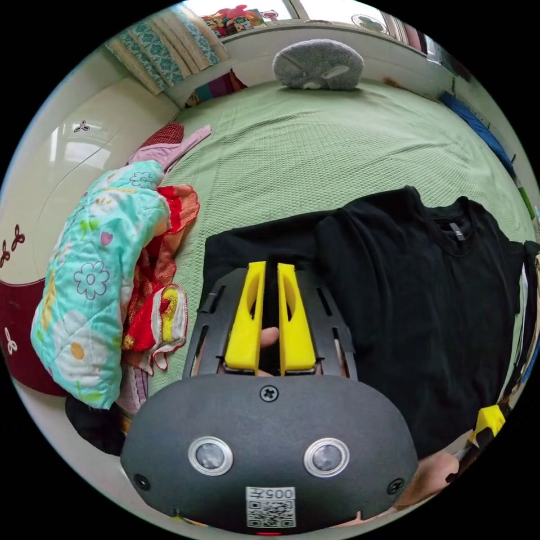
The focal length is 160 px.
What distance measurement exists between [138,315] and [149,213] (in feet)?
0.720

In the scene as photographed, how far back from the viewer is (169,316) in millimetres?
284

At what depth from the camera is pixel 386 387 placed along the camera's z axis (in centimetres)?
13.0

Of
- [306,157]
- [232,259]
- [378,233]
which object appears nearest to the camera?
[378,233]

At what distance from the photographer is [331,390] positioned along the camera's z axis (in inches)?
1.83

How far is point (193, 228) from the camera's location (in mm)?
353

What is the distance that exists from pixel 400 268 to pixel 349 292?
8.4 cm

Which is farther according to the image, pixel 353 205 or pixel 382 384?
pixel 353 205

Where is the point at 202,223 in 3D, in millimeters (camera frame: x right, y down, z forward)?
(-166, -120, 348)

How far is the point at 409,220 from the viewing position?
17.6 cm

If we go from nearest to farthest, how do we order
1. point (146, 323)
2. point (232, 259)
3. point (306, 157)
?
point (232, 259)
point (146, 323)
point (306, 157)

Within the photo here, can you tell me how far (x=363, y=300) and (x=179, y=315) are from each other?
1.065 ft

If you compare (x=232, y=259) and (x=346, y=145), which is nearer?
(x=232, y=259)

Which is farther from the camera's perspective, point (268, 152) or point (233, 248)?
point (268, 152)

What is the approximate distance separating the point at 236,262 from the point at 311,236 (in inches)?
4.49

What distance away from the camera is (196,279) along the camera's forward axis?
31.0 cm

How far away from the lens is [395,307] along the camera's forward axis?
0.158 meters

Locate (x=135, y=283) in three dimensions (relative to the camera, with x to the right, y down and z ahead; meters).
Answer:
(-0.295, 0.022, 0.264)

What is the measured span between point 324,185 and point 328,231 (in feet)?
0.511

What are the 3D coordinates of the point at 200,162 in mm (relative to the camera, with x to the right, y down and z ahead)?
(-250, -390, 439)

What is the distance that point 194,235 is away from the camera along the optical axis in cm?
34.5

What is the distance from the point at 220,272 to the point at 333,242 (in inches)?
6.44

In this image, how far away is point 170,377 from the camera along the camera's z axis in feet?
0.892
